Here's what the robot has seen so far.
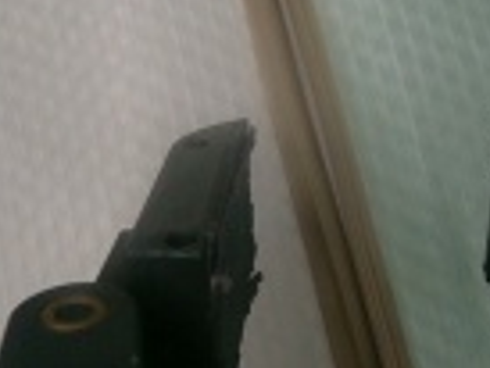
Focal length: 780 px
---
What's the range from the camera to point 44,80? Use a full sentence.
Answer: From the look of it, point 44,80 is 15.2 centimetres from the camera.
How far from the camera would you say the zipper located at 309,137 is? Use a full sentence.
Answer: Relative to the camera, the zipper located at 309,137 sits at a depth of 14.1 centimetres.
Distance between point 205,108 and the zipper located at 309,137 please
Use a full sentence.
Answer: The distance from point 205,108 to the zipper located at 309,137 is 2.0 centimetres.
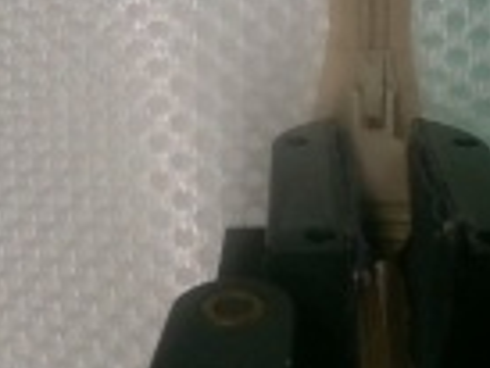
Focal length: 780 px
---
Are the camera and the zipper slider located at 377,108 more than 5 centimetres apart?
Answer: yes
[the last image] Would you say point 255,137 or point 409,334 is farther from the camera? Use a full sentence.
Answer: Depth comparison of point 255,137 and point 409,334: the farther is point 255,137.
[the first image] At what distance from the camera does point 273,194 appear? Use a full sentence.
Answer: Point 273,194 has a depth from the camera of 13.6 centimetres.
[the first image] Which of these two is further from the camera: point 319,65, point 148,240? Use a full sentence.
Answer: Of point 319,65 and point 148,240, the more distant from the viewpoint is point 319,65.
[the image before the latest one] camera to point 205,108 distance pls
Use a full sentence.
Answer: Looking through the camera, point 205,108 is about 14.4 centimetres away.
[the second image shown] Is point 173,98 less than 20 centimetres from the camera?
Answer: yes
